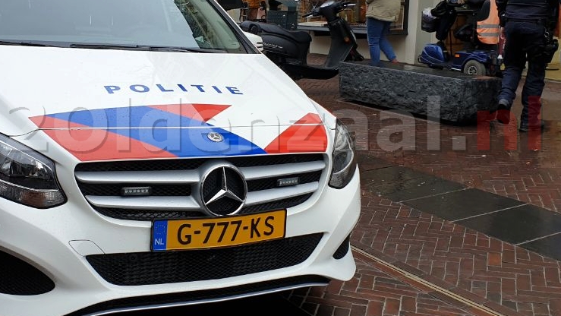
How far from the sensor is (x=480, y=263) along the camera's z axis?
15.1 ft

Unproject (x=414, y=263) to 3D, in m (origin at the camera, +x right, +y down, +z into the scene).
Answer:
(0.82, 0.64, 4.58)

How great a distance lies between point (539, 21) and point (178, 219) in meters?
6.06

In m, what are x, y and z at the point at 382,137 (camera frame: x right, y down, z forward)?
(1.09, -0.22, 7.94)

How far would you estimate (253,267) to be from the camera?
10.3ft

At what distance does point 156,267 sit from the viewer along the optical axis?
2900mm

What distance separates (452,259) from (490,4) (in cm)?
638

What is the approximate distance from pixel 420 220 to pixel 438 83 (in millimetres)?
3393

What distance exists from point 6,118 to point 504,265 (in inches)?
123

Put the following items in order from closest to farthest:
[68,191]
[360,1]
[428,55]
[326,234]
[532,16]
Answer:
[68,191] → [326,234] → [532,16] → [428,55] → [360,1]

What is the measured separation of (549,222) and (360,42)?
1020 cm

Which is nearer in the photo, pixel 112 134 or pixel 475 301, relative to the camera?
pixel 112 134

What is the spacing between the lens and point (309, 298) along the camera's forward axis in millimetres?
3917

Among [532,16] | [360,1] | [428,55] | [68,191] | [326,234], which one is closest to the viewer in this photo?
[68,191]

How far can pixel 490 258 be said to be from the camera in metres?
4.70

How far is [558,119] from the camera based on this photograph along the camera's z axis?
911 cm

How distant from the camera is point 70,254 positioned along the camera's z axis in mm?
2731

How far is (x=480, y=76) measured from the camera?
851cm

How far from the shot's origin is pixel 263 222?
3.06 m

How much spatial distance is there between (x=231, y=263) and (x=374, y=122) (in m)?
5.87

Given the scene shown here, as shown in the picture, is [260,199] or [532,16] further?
[532,16]

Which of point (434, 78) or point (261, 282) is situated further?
point (434, 78)

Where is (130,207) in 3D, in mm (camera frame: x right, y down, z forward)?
(-585, 195, 2814)
